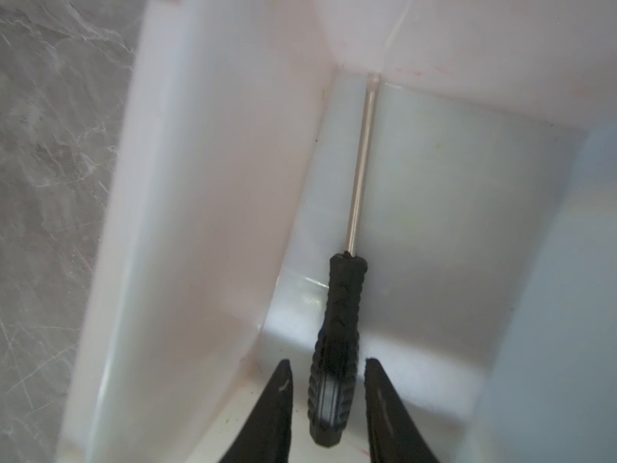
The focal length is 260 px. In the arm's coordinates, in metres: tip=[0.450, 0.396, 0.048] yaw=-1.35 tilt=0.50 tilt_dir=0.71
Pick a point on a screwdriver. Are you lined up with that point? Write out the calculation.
Screwdriver: at (341, 320)
Going straight down, the gripper lands at: (333, 357)
Offset right in the picture: about 0.002 m
Offset up in the picture: about 0.013 m
Picture right, in the arm's axes = (cos(yaw), sin(yaw)) = (cos(-1.35), sin(-1.35)) = (0.219, -0.976)
Picture up, in the arm's axes = (-sin(yaw), cos(yaw)) = (0.976, 0.219)
Move = offset right * picture right + offset up * picture up = 0.002 * (0.219, -0.976) + 0.013 * (0.976, 0.219) = (0.013, 0.001) m
Goal = tip + move = (0.450, 0.396) + (0.013, 0.001) = (0.463, 0.397) m
Length of the move = sqrt(0.013^2 + 0.001^2) = 0.013 m
Lined up (within 0.02 m)? 0.013 < 0.02, so yes
